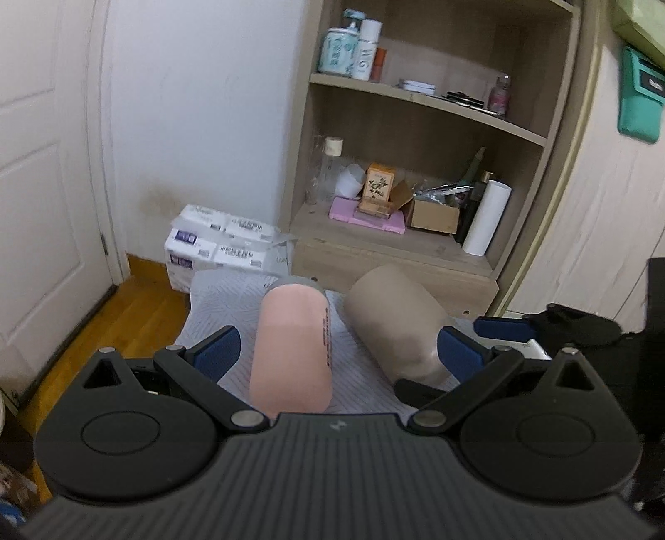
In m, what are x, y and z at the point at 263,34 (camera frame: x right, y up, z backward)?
(-0.212, 0.644, -0.714)

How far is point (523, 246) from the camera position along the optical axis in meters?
0.560

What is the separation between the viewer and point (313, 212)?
70.4cm

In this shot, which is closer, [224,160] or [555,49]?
[555,49]

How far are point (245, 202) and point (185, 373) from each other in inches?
39.28

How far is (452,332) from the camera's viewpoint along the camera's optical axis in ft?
0.431

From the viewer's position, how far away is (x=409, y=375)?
0.222 metres

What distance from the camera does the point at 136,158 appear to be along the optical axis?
954 mm

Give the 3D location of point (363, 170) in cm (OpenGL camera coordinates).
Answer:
(7.4, 23.1, -81.8)

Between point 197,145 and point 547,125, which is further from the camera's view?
point 197,145

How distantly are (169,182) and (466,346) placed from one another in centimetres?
115.4

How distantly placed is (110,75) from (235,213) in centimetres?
76.7

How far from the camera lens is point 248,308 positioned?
30.6 centimetres

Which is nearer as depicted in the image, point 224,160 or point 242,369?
point 242,369

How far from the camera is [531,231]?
1.758 feet

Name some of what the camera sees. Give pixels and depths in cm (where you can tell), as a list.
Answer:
- grey patterned cloth (226, 299): 31.0 cm
- white door (41, 166)
- tan cup (395, 328): 24.0 cm
- pink cup (293, 349): 20.6 cm

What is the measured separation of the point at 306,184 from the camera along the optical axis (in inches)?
27.23

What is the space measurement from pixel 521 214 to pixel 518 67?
393 mm
